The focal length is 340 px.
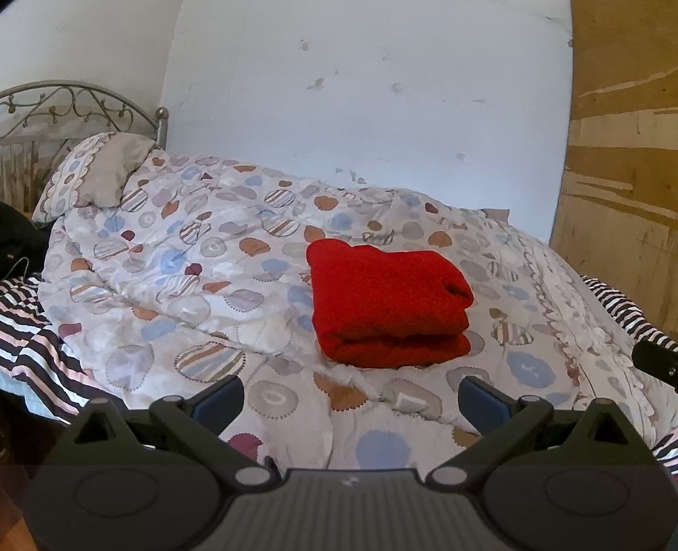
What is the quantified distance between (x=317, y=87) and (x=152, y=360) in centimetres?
158.9

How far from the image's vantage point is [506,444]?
65mm

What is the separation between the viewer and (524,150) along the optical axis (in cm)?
145.3

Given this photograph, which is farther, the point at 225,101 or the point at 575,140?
the point at 225,101

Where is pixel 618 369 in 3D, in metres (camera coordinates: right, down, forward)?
(0.370, 0.118, 0.317)

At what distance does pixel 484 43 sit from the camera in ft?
4.30

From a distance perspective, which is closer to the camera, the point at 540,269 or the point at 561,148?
the point at 540,269

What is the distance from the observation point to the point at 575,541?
0.098 ft

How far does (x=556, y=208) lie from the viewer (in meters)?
1.50

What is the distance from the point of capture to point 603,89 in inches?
39.10

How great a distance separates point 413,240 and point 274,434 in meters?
0.59

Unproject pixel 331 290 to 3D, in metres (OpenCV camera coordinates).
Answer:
(-0.008, 0.017, 0.369)

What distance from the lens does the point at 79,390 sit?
0.986ft

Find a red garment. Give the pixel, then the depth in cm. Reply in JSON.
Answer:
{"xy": [389, 305], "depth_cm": 33.8}

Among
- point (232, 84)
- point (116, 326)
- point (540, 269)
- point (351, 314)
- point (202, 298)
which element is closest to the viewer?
point (351, 314)

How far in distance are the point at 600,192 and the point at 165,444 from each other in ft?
5.29

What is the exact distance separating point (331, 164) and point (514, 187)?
945mm

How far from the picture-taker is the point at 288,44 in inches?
57.10
